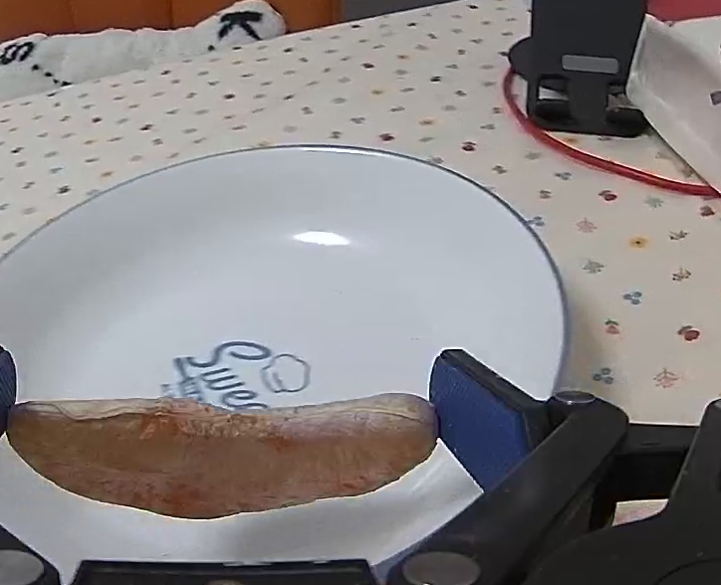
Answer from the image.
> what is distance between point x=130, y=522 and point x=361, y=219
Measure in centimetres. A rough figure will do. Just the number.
14
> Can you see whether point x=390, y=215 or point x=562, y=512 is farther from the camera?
point x=390, y=215
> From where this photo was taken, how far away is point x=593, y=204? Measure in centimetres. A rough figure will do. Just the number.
31
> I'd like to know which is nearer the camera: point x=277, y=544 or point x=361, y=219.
point x=277, y=544
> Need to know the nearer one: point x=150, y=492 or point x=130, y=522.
point x=150, y=492
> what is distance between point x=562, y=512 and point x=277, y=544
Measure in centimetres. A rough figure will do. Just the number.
14
